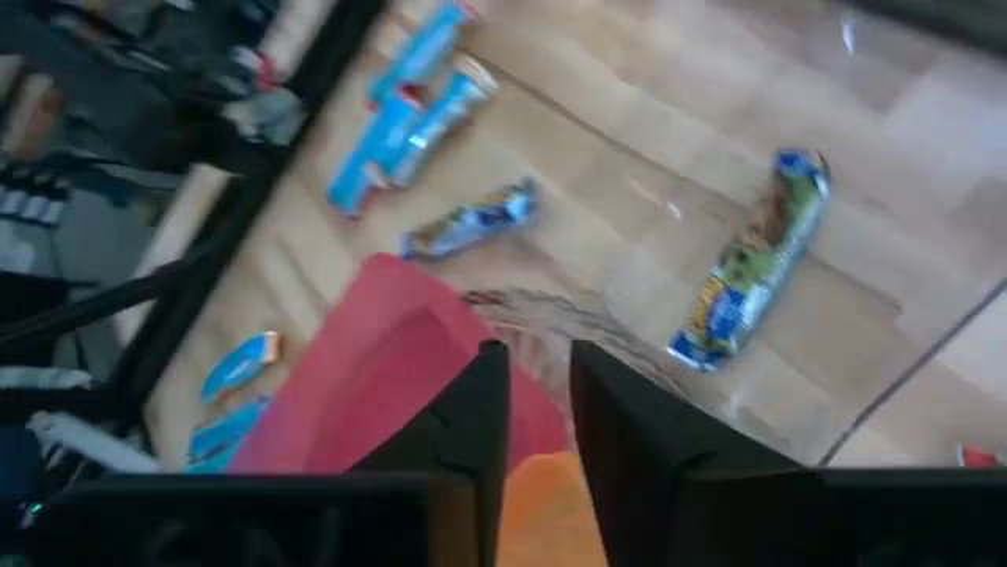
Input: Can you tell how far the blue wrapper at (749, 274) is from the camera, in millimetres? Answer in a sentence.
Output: The range from the camera to the blue wrapper at (749, 274) is 276 millimetres.
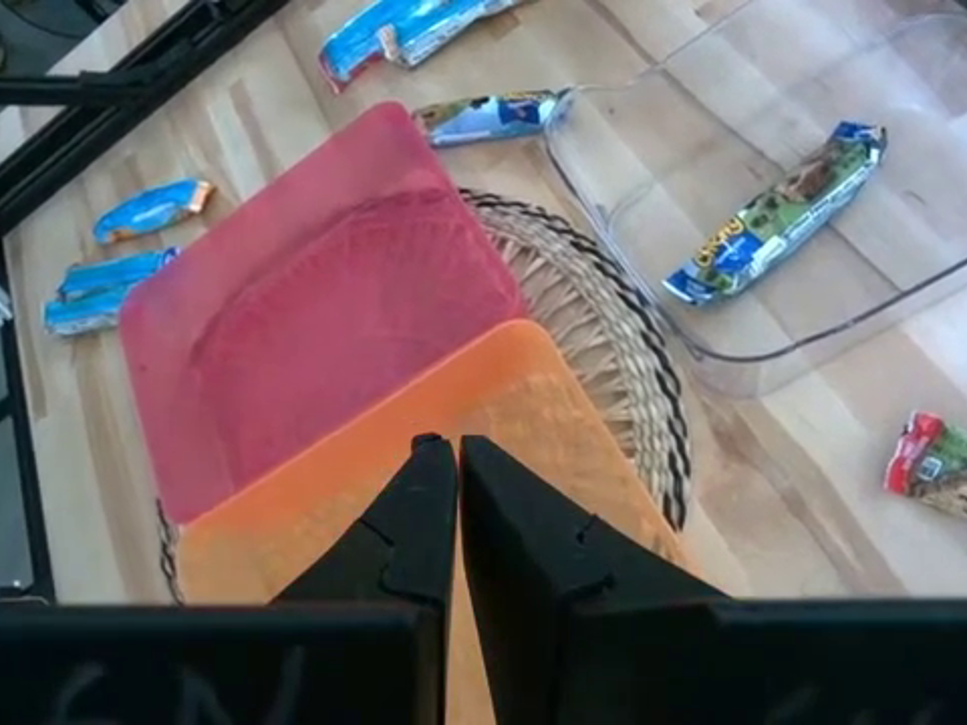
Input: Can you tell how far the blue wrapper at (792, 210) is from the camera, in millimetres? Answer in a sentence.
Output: The range from the camera to the blue wrapper at (792, 210) is 345 millimetres.
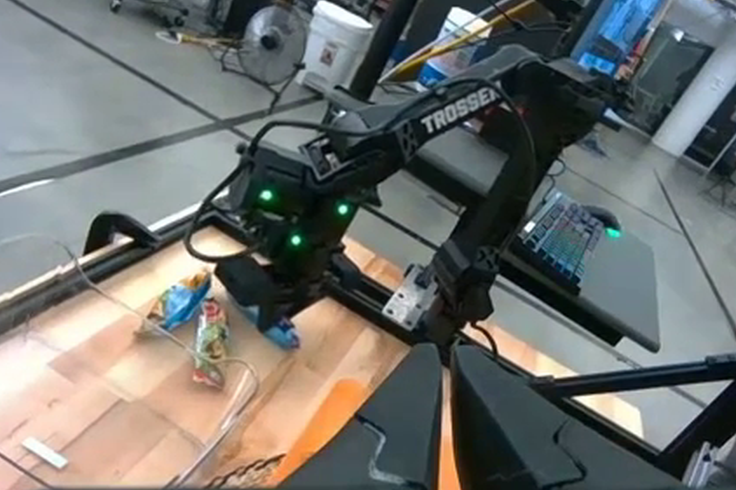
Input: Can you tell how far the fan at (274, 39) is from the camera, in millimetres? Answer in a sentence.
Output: The range from the camera to the fan at (274, 39) is 3736 millimetres.
